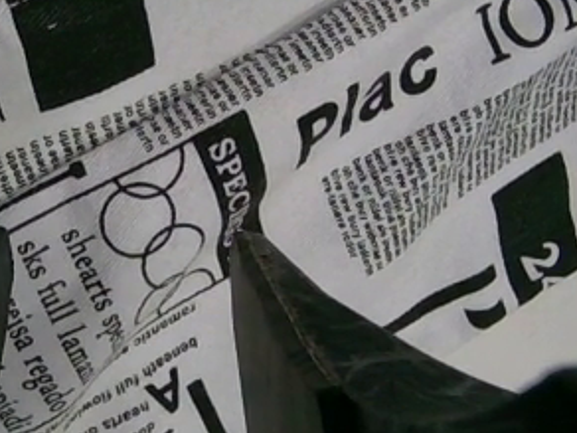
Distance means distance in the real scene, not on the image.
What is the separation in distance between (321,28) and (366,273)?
84 mm

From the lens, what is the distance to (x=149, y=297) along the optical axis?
0.686 feet

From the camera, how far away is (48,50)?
6.72 inches

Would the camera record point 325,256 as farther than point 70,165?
Yes

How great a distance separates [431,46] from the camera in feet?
0.754

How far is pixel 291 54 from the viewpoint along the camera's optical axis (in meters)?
0.203

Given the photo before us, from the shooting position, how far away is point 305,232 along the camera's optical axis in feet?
0.776

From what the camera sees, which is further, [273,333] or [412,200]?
[412,200]

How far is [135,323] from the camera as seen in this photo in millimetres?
211

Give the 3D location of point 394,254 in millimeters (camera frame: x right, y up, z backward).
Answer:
(32, -12, -257)

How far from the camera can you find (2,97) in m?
0.170

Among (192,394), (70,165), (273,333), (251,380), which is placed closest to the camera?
(273,333)

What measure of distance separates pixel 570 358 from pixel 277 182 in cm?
19.4

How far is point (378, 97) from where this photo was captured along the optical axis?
0.229 meters

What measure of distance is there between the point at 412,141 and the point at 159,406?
0.109m

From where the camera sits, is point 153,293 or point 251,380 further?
point 153,293

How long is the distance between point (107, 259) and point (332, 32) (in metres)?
0.084

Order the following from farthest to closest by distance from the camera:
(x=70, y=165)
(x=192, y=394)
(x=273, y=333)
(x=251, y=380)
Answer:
(x=192, y=394) → (x=70, y=165) → (x=251, y=380) → (x=273, y=333)

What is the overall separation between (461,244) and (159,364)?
11.0 centimetres

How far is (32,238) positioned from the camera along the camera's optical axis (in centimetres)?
18.5

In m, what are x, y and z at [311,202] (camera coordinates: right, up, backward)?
(0.006, 0.004, -0.233)

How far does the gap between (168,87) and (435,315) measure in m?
0.137

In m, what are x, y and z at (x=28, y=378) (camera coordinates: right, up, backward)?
(-0.067, -0.042, -0.196)
